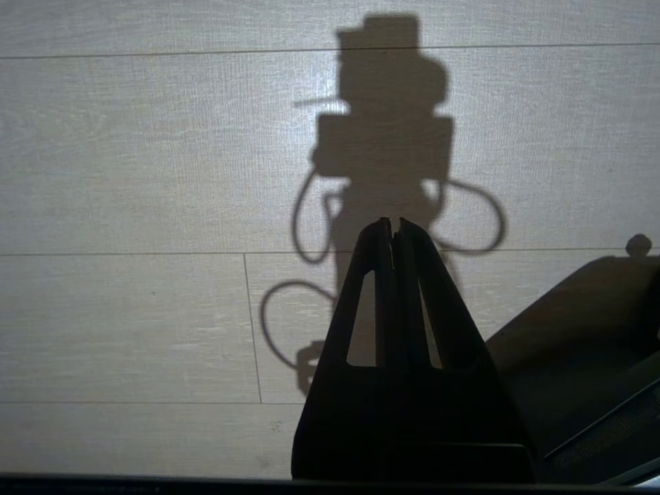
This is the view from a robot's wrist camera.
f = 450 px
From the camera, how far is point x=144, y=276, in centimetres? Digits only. 49.8
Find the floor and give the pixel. x=83, y=172
